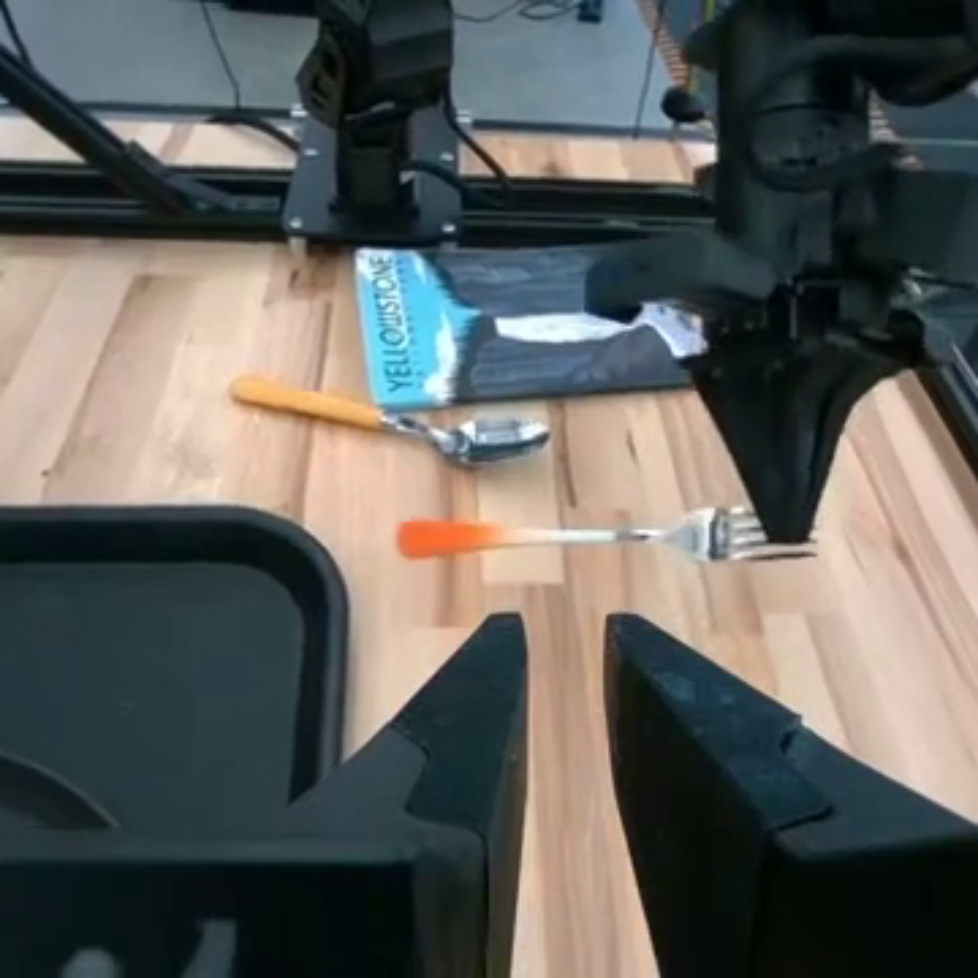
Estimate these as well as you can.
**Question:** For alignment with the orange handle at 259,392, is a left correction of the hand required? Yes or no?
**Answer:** Yes

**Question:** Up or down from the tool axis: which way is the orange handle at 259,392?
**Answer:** The gripper should go down.

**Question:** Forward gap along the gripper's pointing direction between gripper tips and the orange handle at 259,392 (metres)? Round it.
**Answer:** Something like 0.42 metres.

